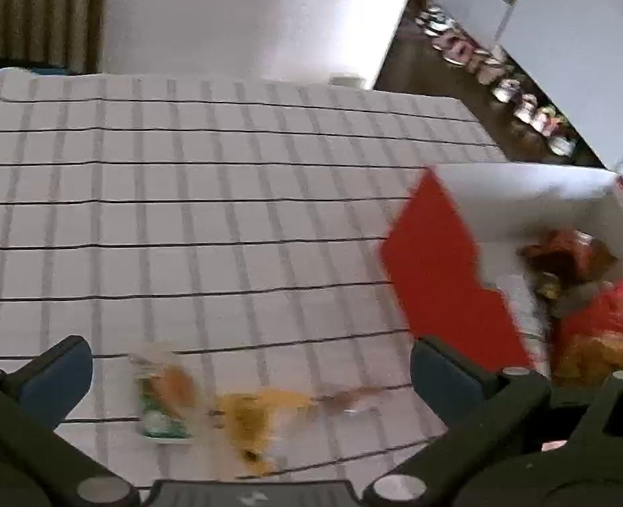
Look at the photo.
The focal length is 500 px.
Question: Camera-to-yellow packet at pixel (257, 410) range, in mm?
Answer: about 295 millimeters

Question: Which is more close to camera, pixel (143, 197) or the green-and-white packet at pixel (162, 393)?
Answer: the green-and-white packet at pixel (162, 393)

Question: How far away does the red box at pixel (447, 282) sit from the point where this was shot, in mm?
Answer: about 365 millimeters

Question: How far do you reckon the thin brown wrapper at pixel (352, 397) is from the yellow packet at pixel (257, 410), in mm?
Answer: about 82 millimeters

Question: Who is nearer to the camera, the cloth at pixel (54, 189) or pixel (595, 212)?
Answer: the cloth at pixel (54, 189)

